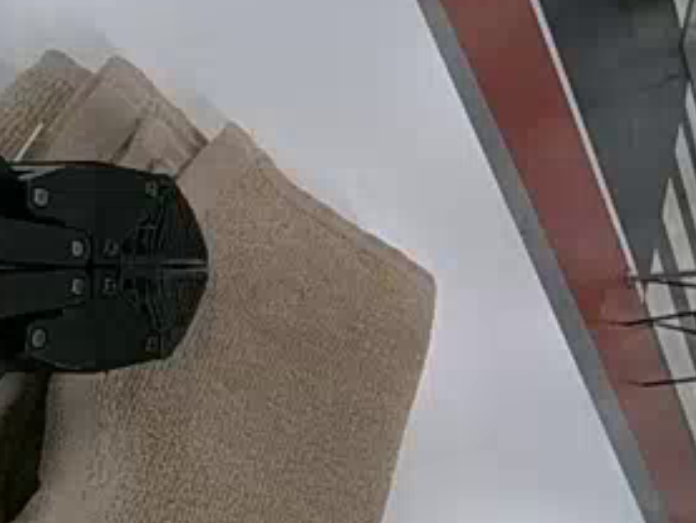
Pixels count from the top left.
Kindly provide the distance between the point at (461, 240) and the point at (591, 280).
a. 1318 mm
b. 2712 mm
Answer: b. 2712 mm
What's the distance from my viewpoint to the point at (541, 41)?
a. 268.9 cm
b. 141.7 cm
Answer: a. 268.9 cm
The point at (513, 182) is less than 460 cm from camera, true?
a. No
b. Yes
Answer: b. Yes
